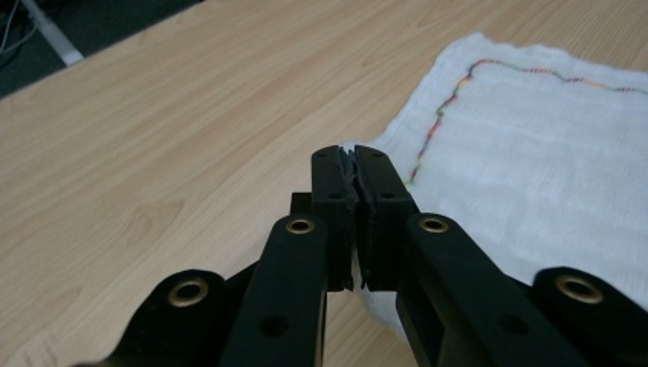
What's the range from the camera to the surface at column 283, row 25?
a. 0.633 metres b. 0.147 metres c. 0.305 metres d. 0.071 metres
c

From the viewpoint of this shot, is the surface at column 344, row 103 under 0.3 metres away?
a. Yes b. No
a

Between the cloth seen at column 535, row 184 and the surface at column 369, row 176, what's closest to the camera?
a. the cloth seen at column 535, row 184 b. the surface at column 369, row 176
b

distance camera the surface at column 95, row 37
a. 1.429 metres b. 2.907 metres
a

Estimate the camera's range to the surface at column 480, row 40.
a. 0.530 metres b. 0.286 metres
b

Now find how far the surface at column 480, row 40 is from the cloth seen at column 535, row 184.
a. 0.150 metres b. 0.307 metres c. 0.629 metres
a

